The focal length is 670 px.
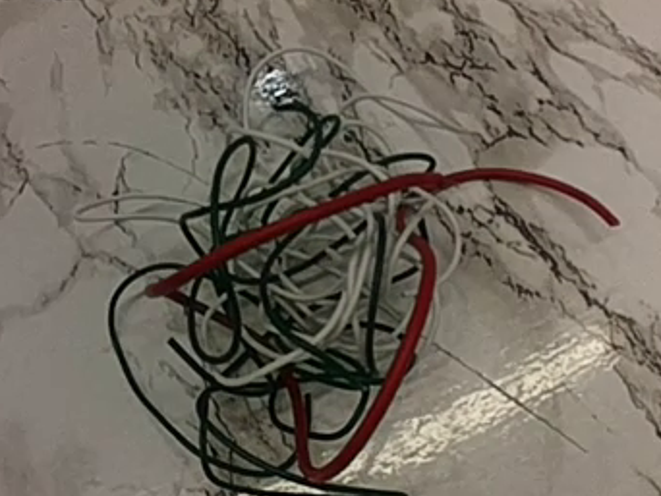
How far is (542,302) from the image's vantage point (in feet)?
0.647

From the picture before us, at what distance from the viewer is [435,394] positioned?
0.189 m

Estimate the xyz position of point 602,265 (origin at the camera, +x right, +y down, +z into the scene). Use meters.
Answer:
(0.086, 0.005, 0.200)

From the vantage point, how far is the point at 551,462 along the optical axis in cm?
17.9

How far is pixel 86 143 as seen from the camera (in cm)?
22.8

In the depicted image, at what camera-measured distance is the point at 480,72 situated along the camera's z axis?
23.0 cm

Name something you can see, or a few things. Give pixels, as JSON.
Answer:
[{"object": "cables", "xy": [294, 294]}]

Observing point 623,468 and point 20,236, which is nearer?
point 623,468

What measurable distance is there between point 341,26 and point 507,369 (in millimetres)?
138

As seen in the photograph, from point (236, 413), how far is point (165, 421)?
2.1 cm

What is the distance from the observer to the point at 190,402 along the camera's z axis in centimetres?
19.2

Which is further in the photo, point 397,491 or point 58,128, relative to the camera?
point 58,128

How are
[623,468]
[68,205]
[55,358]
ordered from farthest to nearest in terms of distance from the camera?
1. [68,205]
2. [55,358]
3. [623,468]

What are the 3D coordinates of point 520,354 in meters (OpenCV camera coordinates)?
(0.057, 0.031, 0.192)

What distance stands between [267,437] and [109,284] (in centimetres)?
7.2

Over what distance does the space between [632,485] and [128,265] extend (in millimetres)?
171

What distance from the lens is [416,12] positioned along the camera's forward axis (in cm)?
24.2

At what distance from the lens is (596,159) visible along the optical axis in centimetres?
21.4
